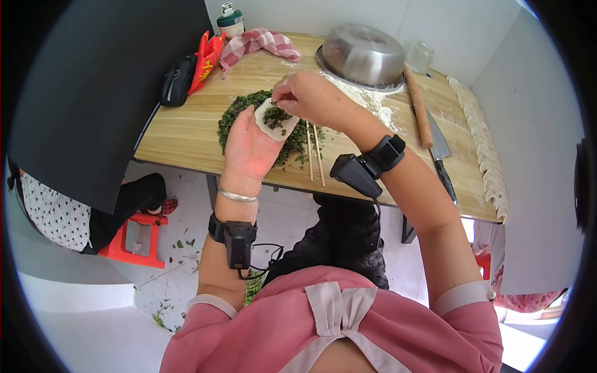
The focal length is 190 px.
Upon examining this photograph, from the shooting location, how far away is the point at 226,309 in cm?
21.9

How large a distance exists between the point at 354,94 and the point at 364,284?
462mm

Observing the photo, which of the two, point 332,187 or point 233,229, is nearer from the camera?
point 233,229

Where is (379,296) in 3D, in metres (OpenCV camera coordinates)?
(0.116, 0.156, 0.222)

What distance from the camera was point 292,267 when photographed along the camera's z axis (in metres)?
0.447

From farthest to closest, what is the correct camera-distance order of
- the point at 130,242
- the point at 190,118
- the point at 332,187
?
the point at 130,242 > the point at 190,118 > the point at 332,187

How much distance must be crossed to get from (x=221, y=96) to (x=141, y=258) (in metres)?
1.207

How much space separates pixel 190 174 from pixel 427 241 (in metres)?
1.268

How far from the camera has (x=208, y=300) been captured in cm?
21.6

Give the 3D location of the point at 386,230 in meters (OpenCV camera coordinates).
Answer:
(0.509, 0.252, 1.000)

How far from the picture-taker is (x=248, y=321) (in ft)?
0.628

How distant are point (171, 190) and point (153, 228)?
1.007 ft

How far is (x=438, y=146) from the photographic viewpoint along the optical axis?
0.390 metres

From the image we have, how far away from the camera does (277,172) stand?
369 mm

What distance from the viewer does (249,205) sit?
0.884ft

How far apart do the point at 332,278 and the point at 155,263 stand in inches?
46.08

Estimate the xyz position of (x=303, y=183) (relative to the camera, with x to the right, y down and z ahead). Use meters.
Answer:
(0.011, -0.005, 0.361)

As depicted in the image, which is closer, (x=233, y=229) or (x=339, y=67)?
(x=233, y=229)

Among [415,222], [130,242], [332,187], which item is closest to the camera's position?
[415,222]

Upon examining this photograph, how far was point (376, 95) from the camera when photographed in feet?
1.435

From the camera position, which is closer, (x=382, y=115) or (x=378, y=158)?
(x=378, y=158)

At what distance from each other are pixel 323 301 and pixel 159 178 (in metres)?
0.887

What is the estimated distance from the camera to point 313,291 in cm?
27.4
